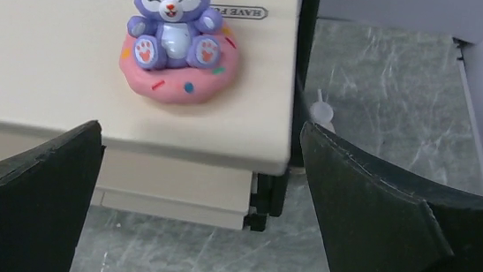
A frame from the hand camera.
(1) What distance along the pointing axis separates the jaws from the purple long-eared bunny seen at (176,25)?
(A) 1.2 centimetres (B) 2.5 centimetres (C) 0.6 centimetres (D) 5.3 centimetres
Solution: (D) 5.3 centimetres
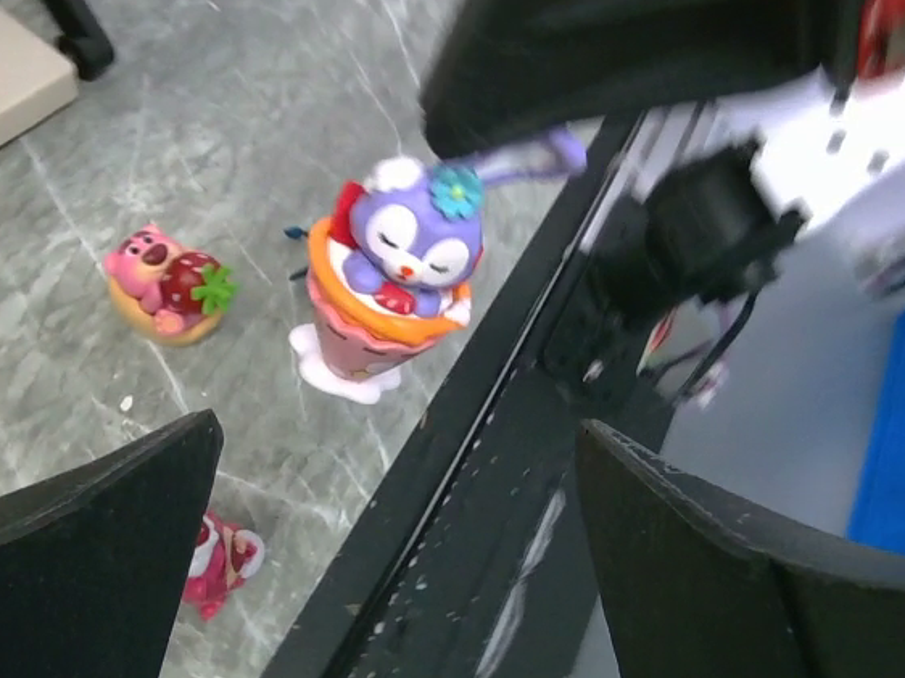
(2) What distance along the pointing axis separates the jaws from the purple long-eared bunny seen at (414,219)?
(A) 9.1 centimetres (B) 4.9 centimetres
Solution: (B) 4.9 centimetres
